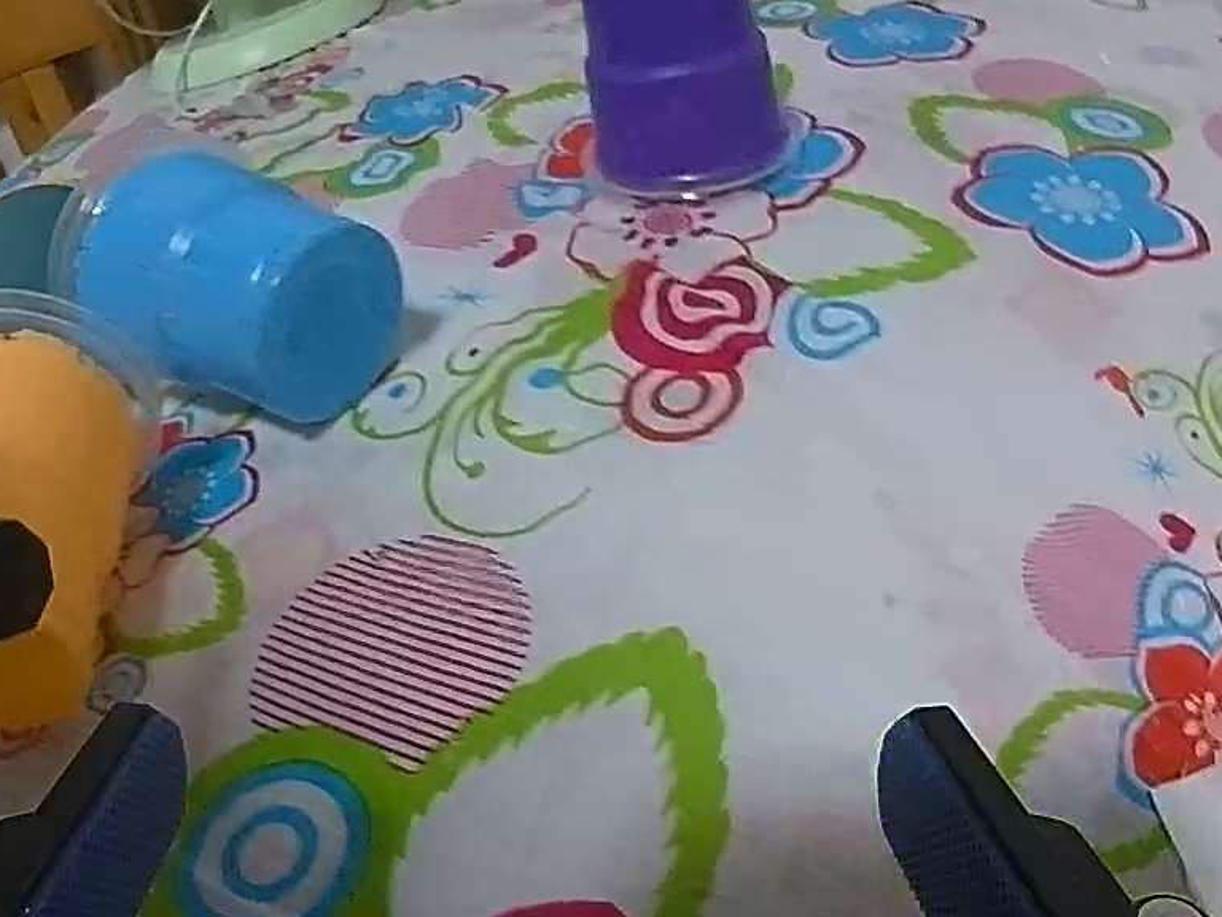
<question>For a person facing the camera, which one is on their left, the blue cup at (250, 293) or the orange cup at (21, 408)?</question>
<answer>The blue cup</answer>
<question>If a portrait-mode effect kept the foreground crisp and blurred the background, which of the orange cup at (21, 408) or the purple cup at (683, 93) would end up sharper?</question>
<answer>The orange cup</answer>
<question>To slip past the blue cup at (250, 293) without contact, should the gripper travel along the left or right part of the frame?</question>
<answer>Right</answer>
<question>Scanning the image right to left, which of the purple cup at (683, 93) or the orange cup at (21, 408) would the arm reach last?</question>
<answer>The orange cup</answer>
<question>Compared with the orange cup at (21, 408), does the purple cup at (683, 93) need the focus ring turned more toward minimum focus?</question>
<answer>No</answer>
